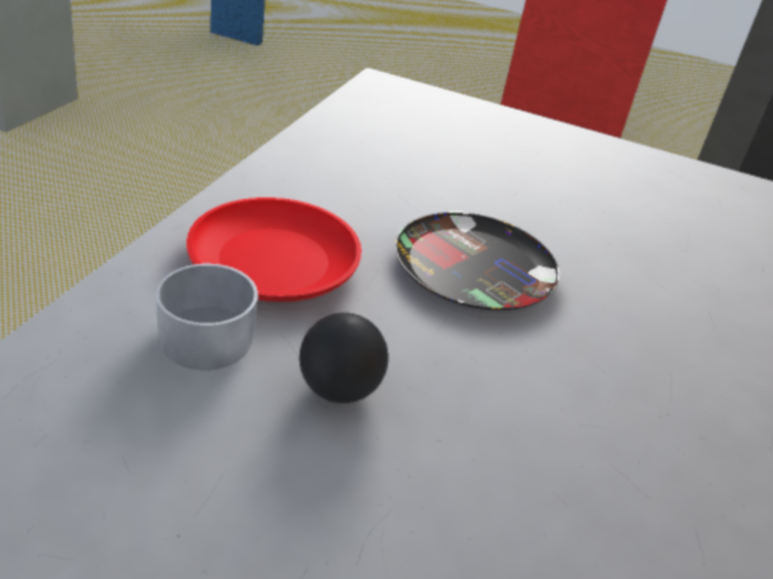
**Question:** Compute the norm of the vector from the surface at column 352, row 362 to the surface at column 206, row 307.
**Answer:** 16.4 cm

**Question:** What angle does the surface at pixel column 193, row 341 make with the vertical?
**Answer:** 1 deg

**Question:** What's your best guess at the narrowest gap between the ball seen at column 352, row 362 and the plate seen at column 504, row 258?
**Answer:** 11.1 cm

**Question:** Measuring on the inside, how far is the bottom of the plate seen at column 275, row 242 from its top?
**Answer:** 1.9 cm

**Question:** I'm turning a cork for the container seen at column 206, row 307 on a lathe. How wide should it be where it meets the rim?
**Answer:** 7.2 cm

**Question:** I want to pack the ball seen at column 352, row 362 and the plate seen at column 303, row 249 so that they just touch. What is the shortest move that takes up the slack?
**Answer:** 6.1 cm

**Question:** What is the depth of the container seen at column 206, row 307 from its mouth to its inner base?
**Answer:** 4.2 cm

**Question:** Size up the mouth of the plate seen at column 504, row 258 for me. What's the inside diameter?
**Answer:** 15.7 cm

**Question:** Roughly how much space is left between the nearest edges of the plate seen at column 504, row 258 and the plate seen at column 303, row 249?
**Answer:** 3.5 cm

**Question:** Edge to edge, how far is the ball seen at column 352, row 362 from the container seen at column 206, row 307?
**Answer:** 4.5 cm

